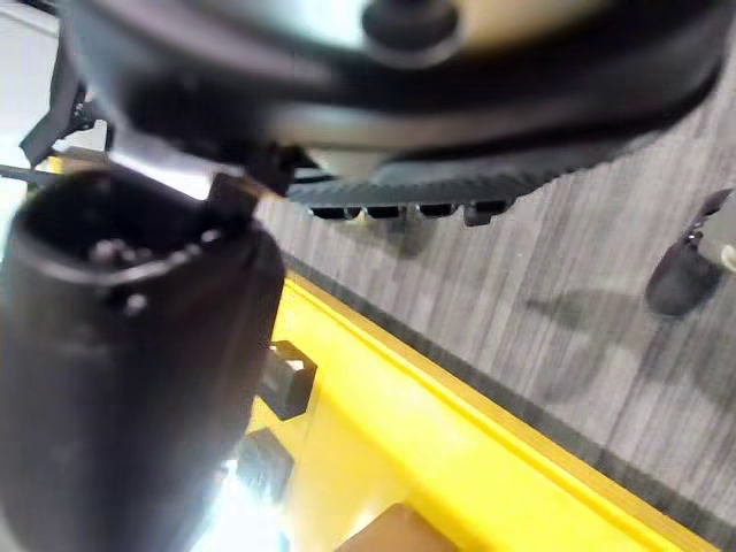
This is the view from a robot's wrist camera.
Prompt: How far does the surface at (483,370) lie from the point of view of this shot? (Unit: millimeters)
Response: 687 mm

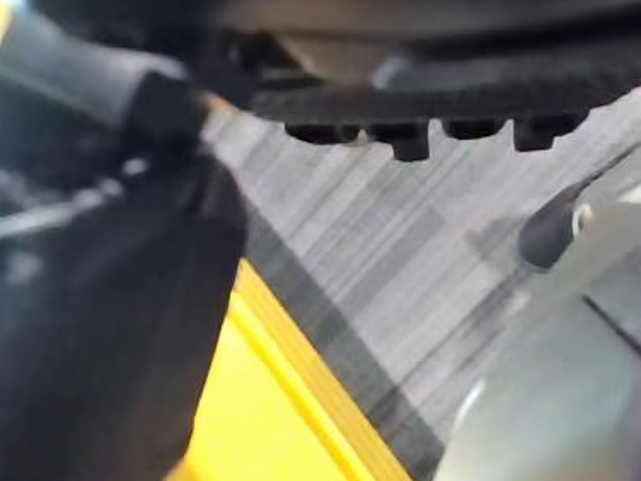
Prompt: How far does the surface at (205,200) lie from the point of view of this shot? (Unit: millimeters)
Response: 56 mm

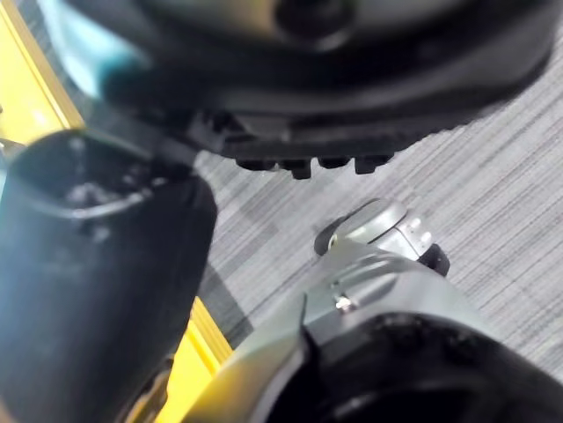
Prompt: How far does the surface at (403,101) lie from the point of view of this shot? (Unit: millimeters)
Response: 48 mm

